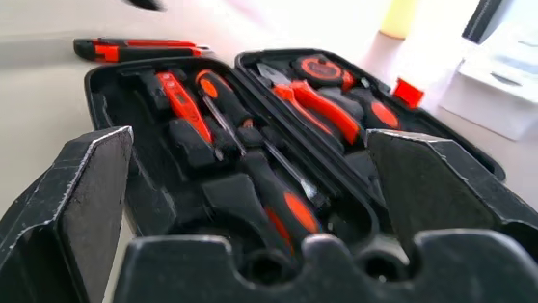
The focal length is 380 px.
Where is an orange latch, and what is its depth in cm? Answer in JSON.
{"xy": [408, 92], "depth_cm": 38.8}
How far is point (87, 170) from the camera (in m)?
0.069
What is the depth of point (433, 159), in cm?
7.2
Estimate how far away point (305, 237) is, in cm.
22.1
